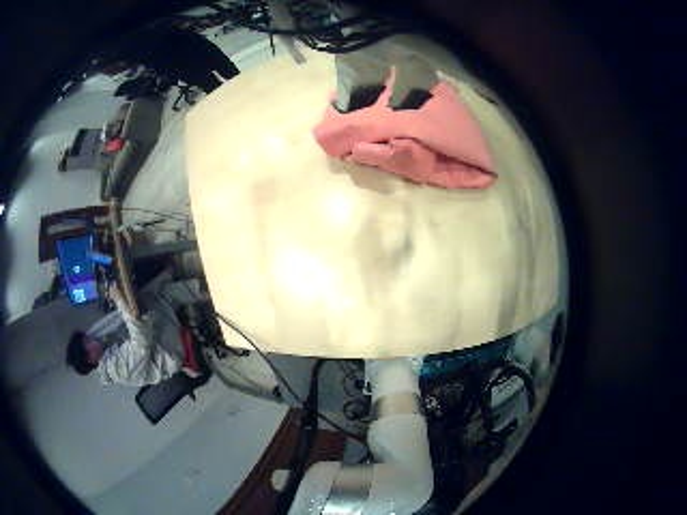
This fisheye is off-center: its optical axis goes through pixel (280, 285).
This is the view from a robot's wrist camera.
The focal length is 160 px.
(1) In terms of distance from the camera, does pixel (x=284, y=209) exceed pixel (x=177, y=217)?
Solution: No
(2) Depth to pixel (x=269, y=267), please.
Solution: 31.6cm
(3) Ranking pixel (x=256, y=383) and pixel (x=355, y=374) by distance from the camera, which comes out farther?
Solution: Pixel (x=256, y=383)
